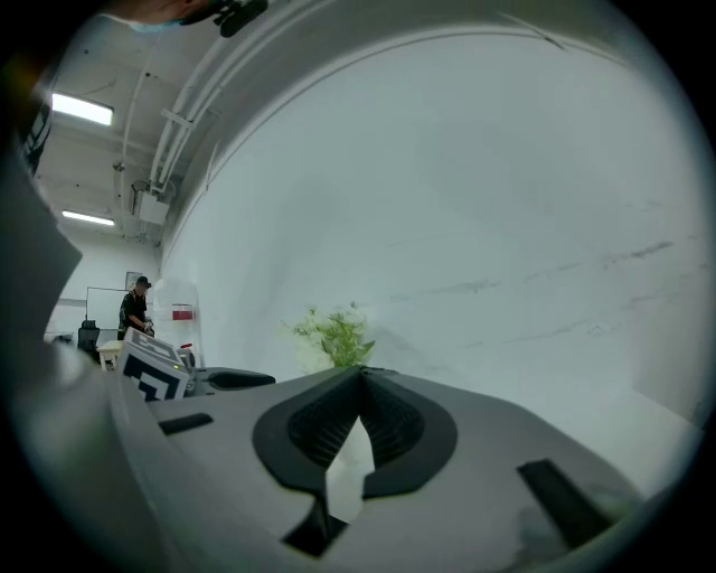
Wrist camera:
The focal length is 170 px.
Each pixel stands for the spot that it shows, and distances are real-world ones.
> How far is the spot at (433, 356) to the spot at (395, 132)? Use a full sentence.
The 3D distance between the spot at (433, 356) and the spot at (395, 132) comes to 65.2 cm.
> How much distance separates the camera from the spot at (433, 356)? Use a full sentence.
The spot at (433, 356) is at a depth of 34.1 cm.
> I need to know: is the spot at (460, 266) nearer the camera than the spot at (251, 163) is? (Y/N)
Y
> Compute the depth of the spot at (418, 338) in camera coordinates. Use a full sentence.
From the lens, the spot at (418, 338) is about 36.1 cm away.
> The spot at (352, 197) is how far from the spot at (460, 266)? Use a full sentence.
The spot at (352, 197) lies at a distance from the spot at (460, 266) of about 35.3 cm.
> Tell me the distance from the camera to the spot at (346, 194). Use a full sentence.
The z-distance from the camera to the spot at (346, 194) is 48.3 cm.
